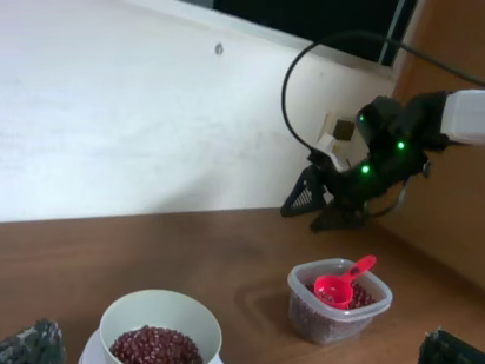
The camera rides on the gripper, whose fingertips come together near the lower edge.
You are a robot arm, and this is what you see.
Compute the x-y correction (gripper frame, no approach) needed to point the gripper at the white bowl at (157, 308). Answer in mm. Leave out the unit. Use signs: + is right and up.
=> -103, -214
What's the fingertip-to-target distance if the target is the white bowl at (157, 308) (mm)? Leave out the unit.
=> 359
